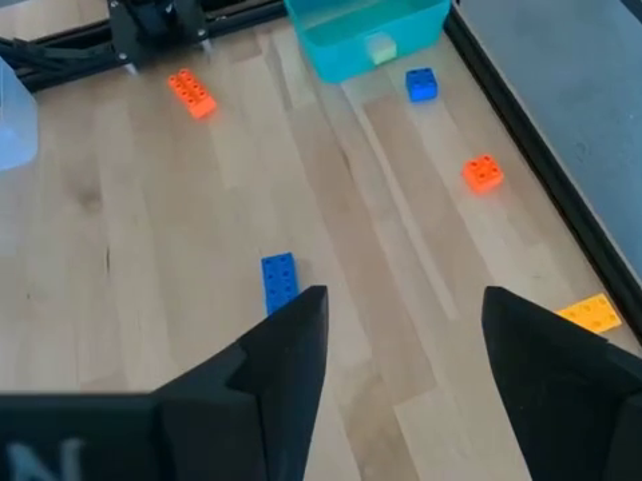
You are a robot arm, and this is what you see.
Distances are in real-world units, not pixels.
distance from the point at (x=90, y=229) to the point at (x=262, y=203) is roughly 0.200 m
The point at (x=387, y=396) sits 0.405 m from the camera.
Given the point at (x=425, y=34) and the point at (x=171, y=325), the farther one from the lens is the point at (x=425, y=34).
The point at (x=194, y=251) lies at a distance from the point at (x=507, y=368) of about 0.440 m.
